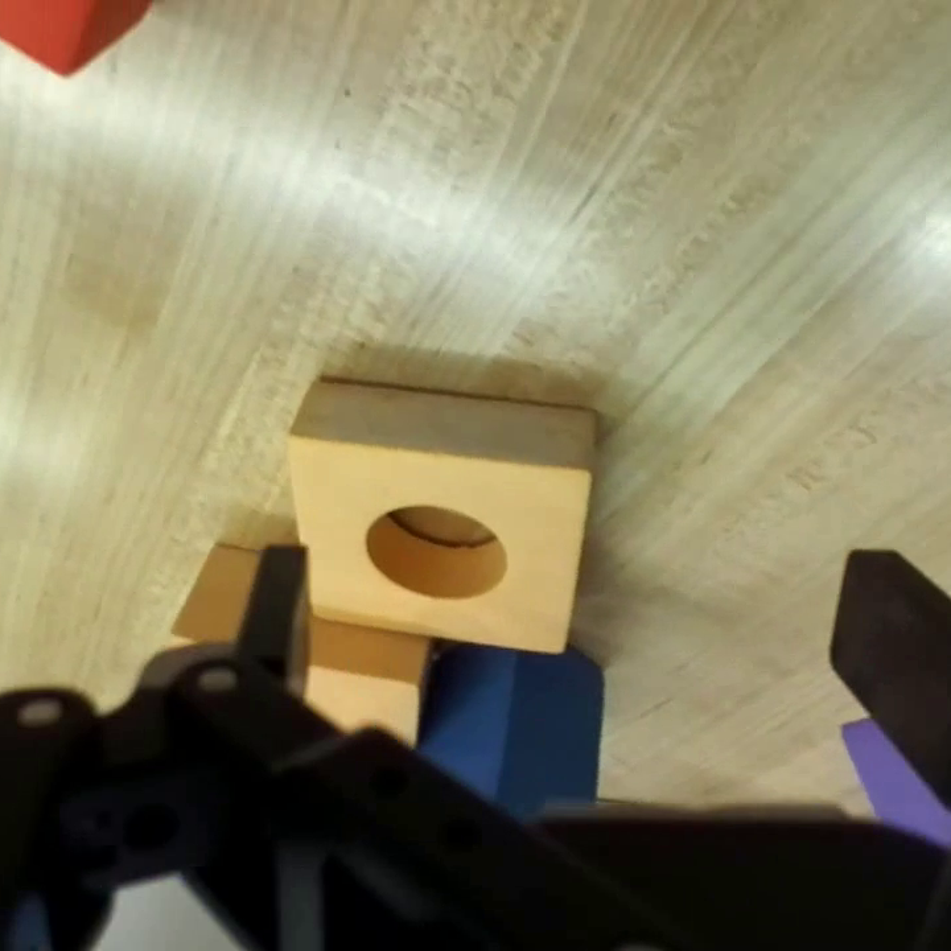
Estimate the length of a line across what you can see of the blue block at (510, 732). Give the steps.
Real size: about 5.5 cm
Edge pixels: (421, 730), (600, 735)
Size in pixels = sqrt((600 - 421)^2 + (735 - 730)^2) = 179 px
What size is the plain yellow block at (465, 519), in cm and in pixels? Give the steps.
Real size: about 7.5 cm
Edge pixels: (293, 500), (583, 532)
Size in pixels = sqrt((583 - 293)^2 + (532 - 500)^2) = 292 px
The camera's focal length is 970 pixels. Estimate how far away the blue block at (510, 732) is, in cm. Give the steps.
Distance from the camera = focal length * real size / size in pixels = 970 * 5.5 / 179 = 29.8 cm
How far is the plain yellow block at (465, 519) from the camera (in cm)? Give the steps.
Distance from the camera = focal length * real size / size in pixels = 970 * 7.5 / 292 = 24.9 cm
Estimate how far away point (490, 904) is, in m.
0.072
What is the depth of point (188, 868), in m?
0.114
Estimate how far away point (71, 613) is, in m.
0.362
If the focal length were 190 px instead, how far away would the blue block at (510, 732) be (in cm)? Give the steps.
Distance from the camera = focal length * real size / size in pixels = 190 * 5.5 / 179 = 5.8 cm
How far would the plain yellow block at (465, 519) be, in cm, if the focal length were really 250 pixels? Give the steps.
Distance from the camera = focal length * real size / size in pixels = 250 * 7.5 / 292 = 6.4 cm
